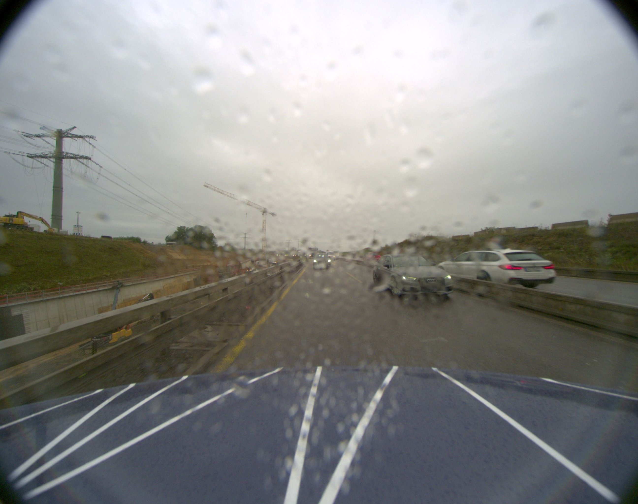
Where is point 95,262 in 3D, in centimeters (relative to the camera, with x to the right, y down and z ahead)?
(-4625, 168, 4618)

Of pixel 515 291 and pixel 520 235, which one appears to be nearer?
pixel 515 291

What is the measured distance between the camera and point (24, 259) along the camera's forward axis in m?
36.1

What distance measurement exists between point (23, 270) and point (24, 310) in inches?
397

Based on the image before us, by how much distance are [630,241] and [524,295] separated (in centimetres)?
1982

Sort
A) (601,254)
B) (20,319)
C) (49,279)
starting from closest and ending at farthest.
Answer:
(601,254) → (20,319) → (49,279)

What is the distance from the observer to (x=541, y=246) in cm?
2091

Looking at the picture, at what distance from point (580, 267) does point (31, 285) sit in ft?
181

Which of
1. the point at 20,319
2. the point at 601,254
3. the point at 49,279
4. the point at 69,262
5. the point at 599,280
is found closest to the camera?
the point at 599,280

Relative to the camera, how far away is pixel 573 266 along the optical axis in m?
5.98

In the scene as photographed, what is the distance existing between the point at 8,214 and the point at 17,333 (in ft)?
108

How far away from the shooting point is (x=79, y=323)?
34.9 metres

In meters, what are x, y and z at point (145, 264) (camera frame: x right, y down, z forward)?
(-44.17, 2.48, 56.74)

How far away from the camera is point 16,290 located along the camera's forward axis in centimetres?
3048

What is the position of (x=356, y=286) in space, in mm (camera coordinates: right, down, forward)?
(1725, 1519, 10773)

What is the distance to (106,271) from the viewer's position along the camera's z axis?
45571 mm

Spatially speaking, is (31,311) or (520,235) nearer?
(520,235)

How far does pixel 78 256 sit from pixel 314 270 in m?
53.6

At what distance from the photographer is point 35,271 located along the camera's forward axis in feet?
116

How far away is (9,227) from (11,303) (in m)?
30.5

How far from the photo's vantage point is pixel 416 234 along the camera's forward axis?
46.4 meters

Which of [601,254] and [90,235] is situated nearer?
[601,254]

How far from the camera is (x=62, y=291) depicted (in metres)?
32.9
